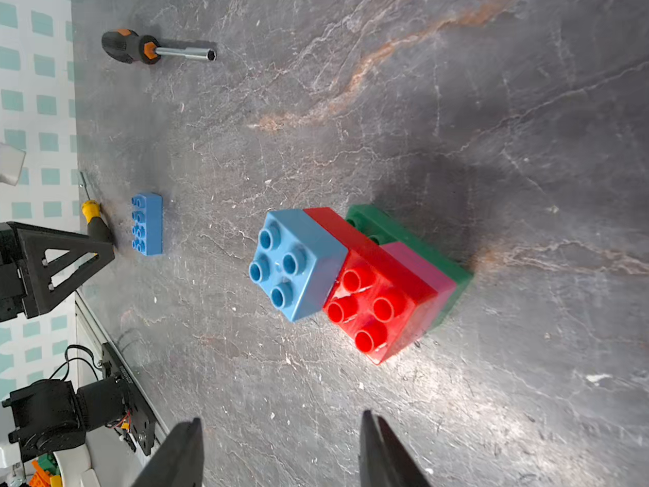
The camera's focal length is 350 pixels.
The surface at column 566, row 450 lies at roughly 15.8 centimeters from the camera.
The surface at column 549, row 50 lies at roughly 15.0 centimeters from the camera.
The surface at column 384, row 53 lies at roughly 19.2 centimeters from the camera.
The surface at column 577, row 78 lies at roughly 14.5 centimeters from the camera.
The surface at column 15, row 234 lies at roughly 26.1 centimeters from the camera.
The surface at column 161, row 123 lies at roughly 35.8 centimeters from the camera.
